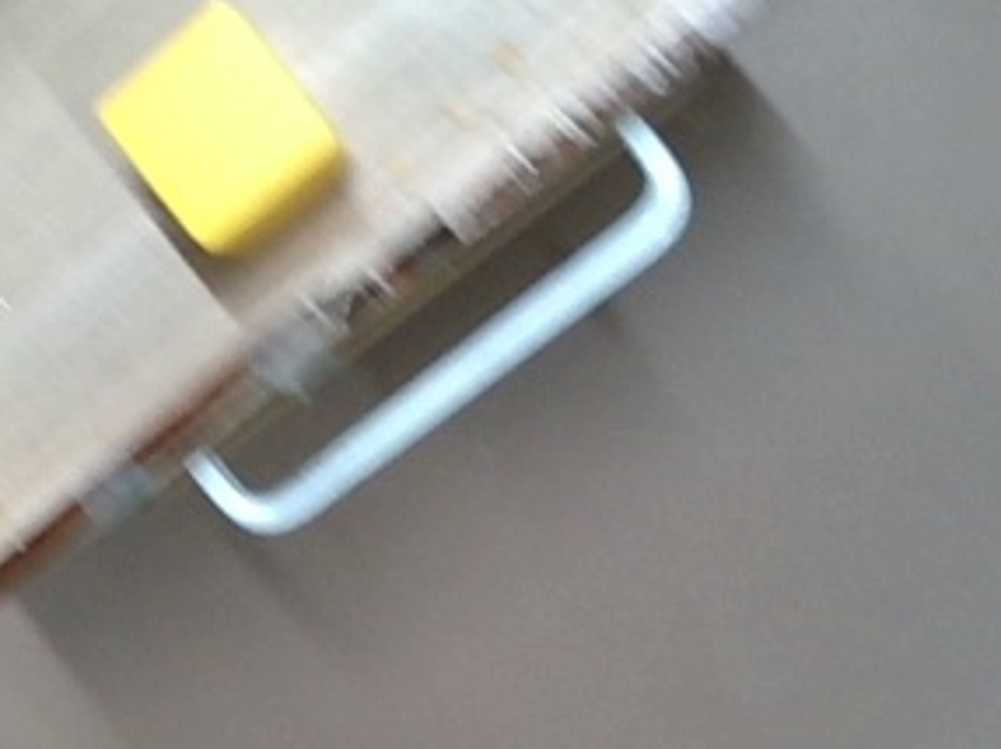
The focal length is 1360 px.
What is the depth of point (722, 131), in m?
0.513
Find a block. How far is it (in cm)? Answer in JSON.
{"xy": [218, 124], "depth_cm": 38.0}
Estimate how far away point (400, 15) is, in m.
0.418
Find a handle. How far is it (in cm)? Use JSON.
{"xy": [614, 260], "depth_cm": 38.8}
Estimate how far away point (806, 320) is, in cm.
51.1
